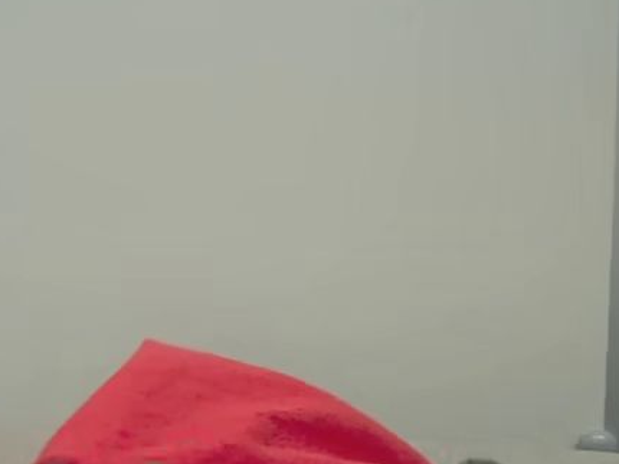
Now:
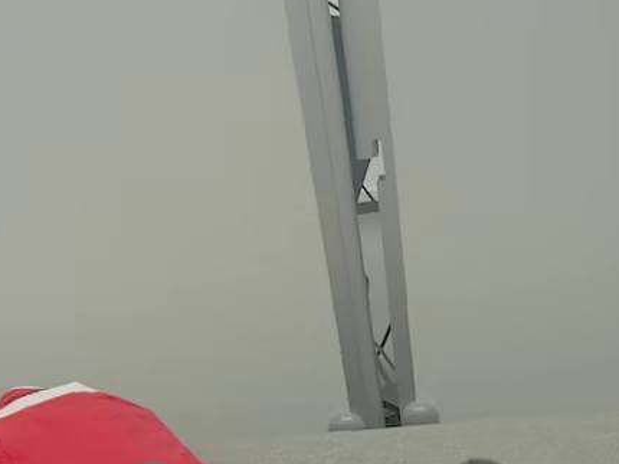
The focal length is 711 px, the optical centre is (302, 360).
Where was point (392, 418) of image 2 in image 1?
out of view
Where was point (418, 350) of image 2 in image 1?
out of view
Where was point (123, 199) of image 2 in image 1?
[395, 180]
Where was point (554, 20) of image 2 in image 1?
out of view
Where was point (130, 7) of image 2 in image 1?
out of view
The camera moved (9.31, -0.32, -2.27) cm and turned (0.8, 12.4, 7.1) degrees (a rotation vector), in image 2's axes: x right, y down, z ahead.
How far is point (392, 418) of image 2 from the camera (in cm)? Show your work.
Match in image 1: out of view, so can't triangulate
Depth: about 74.9 cm
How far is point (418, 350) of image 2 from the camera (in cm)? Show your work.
Match in image 1: out of view, so can't triangulate
Depth: about 71.2 cm
